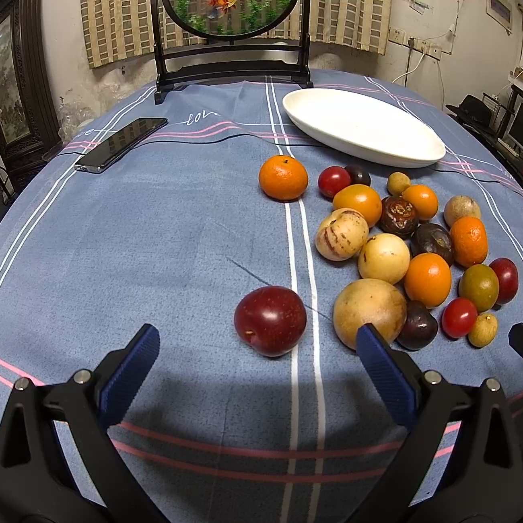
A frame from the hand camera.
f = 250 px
> How wide should I open the fingers to get around the dark red plum at (270, 321)? No need to be exact. Answer in a sentence.
The width across the dark red plum at (270, 321) works out to 4 centimetres.
> In the actual world, the empty white oval plate at (361, 125) is how far from the stand at (233, 48)? No need to be exact. Answer in a sentence.
The actual distance between the empty white oval plate at (361, 125) and the stand at (233, 48) is close to 36 centimetres.
> At what distance from the camera does the black phone at (122, 144) appear? No need to be exact. Answer in a sentence.
By my estimate, the black phone at (122, 144) is 30 centimetres from the camera.
> Depth to the empty white oval plate at (361, 125), please. No need to be exact. Answer in a sentence.
Seen from the camera, the empty white oval plate at (361, 125) lies at a depth of 33 centimetres.
> What width must the gripper clear to close on the lone mandarin at (283, 177)? No need to be exact. Answer in a sentence.
The lone mandarin at (283, 177) is roughly 4 centimetres across.
